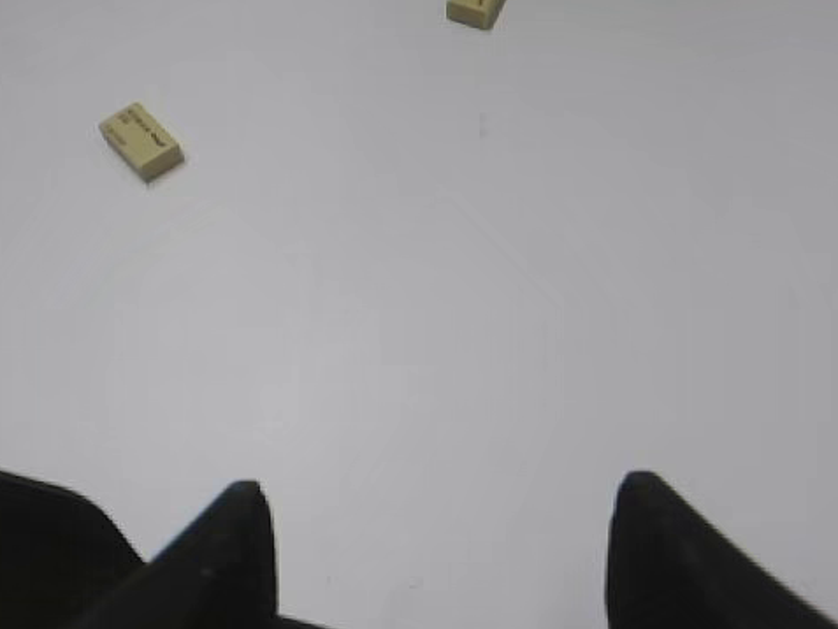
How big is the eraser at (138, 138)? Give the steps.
Real size ≈ 3.5 cm
Opposite edges: (114, 114), (169, 169)
Size in pixels = √((169 - 114)² + (169 - 114)²) = 78 px
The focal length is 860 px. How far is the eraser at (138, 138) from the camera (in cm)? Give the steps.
Distance from the camera = focal length · real size / size in pixels = 860 · 3.5 / 78 = 38.6 cm
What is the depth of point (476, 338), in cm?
35.4
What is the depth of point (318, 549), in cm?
31.6
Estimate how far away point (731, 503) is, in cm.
32.9
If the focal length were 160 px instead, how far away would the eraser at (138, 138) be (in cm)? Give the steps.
Distance from the camera = focal length · real size / size in pixels = 160 · 3.5 / 78 = 7.2 cm
